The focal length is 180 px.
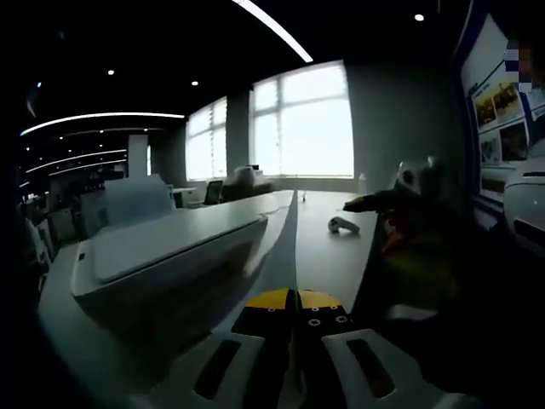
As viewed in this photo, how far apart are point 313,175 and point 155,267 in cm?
247.1

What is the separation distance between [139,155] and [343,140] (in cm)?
557.1

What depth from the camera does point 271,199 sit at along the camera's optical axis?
156.7 centimetres

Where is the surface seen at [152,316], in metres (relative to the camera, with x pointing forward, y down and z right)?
(0.179, 0.169, -0.204)

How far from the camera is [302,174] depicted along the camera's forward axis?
103.98 inches

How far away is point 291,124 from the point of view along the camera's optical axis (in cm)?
257.1

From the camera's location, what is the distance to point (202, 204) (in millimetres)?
2807

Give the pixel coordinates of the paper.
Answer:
[281, 256]

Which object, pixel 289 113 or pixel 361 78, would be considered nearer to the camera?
pixel 361 78

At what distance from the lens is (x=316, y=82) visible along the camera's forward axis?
2.203 metres

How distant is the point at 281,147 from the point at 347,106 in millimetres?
1212

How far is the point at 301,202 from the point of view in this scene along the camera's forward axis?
4.592ft

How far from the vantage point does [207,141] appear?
374.6 cm

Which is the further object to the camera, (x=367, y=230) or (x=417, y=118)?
(x=417, y=118)

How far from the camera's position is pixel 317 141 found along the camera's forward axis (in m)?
2.416

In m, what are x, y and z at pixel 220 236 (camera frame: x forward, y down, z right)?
(0.283, 0.050, -0.108)

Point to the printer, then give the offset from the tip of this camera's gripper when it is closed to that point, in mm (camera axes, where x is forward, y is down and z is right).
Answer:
(171, 248), offset (94, 11, -164)

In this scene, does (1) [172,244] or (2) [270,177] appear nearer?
(1) [172,244]

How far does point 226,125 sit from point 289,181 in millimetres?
1817
